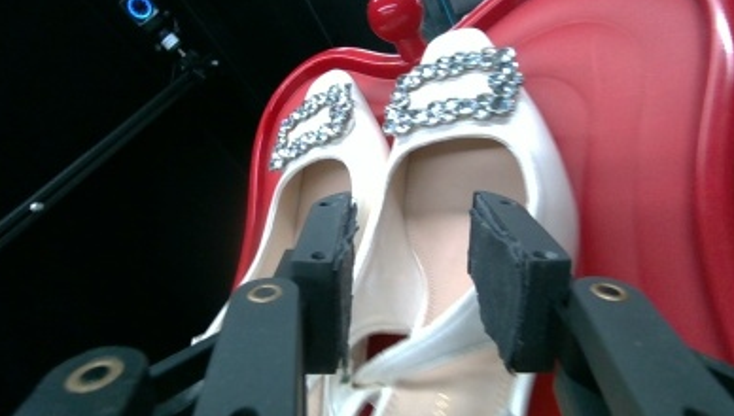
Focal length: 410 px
> distance from camera to the red knob?
0.225 m
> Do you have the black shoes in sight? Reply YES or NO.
NO
> distance from point column 415, row 163 to point column 214, row 231?
1.134 m
